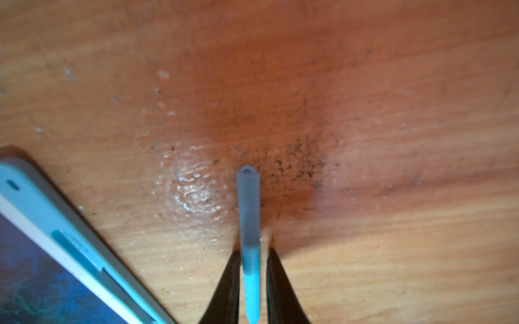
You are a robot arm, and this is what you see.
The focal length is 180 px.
Q: How far am I from the tablet, measured at the fingertips?
A: 105 mm, roughly.
